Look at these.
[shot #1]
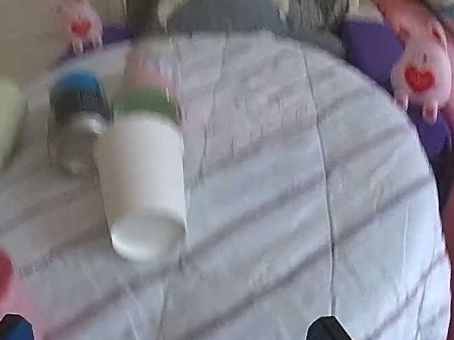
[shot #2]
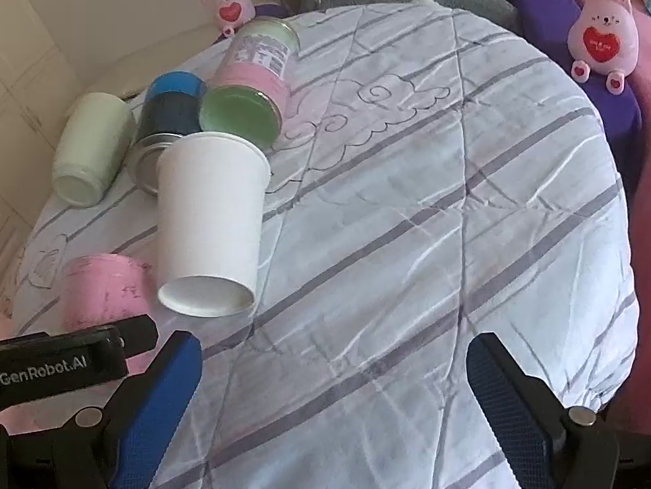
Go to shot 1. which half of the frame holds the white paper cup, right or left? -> Left
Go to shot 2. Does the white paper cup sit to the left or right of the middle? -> Left
